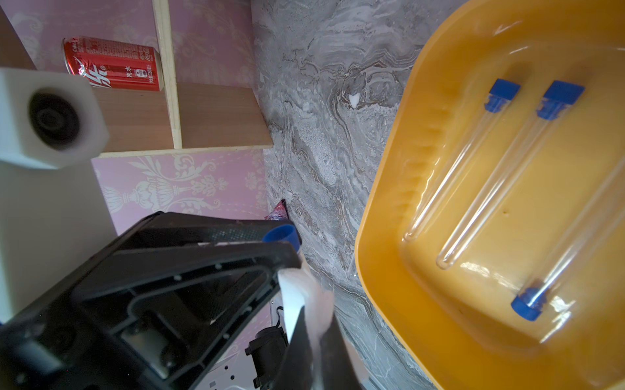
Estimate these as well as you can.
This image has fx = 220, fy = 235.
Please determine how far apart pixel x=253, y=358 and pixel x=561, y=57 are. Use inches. 20.3in.
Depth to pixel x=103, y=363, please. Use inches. 3.4in.
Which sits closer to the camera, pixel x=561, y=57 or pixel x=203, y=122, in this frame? Pixel x=561, y=57.
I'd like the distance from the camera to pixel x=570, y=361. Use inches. 5.8in.
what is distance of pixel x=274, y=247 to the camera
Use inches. 3.8in.
